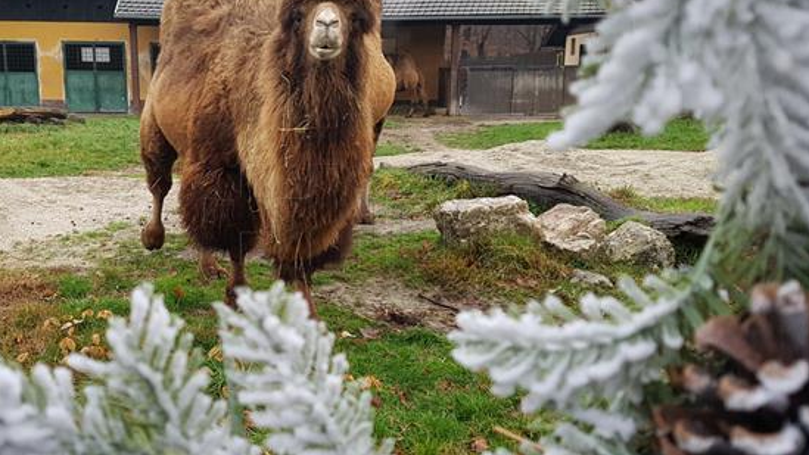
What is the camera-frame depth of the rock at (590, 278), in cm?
487.1
